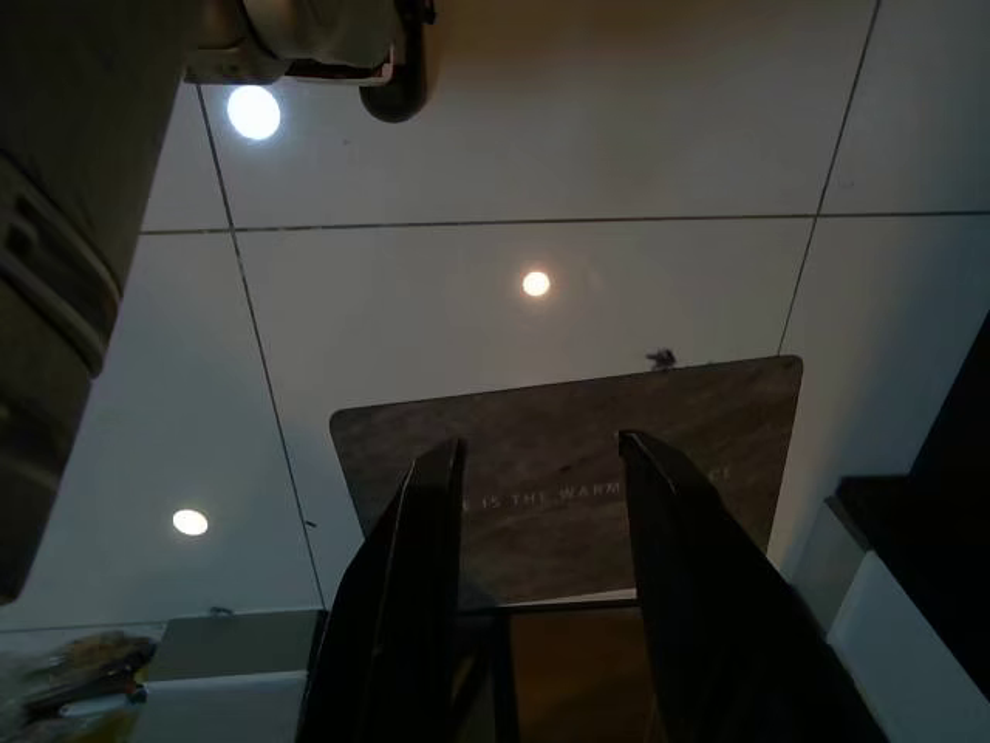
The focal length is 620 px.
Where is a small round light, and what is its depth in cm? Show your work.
Position in the image: (252, 112)
Opposite edges: (228, 112), (279, 112)
Span in the image = 279 - 228 = 51 px
Actual span ≈ 4.6 cm
Depth = focal length × actual span / span in the image = 620 × 4.6 / 51 = 55.9 cm
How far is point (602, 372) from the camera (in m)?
0.724
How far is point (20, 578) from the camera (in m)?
0.135
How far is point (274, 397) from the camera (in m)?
0.724
